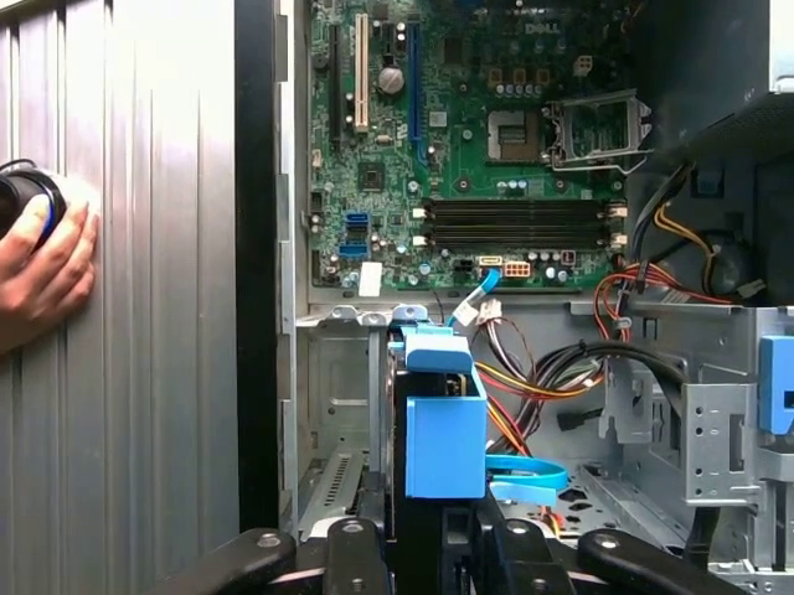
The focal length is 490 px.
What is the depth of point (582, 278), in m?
0.378
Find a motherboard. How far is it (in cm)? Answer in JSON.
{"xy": [480, 127], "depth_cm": 37.6}
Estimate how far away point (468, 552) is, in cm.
12.5
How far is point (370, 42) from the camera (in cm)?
37.3
